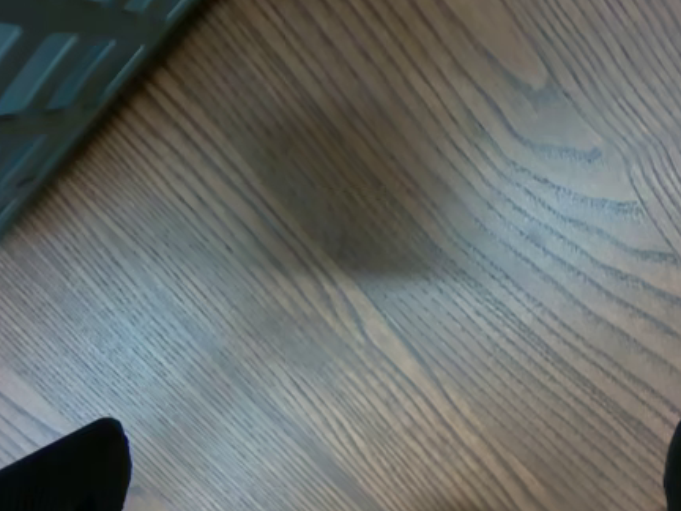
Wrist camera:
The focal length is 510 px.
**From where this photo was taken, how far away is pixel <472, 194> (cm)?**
Its depth is about 22.3 centimeters.

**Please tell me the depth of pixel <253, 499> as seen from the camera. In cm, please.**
Approximately 27.5 centimeters.

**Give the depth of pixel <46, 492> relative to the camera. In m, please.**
Pixel <46, 492> sits about 0.076 meters away.

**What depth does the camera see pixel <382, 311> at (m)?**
Pixel <382, 311> sits about 0.241 meters away.

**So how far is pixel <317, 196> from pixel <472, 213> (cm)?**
About 6.9 centimeters.

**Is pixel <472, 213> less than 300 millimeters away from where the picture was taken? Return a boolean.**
true

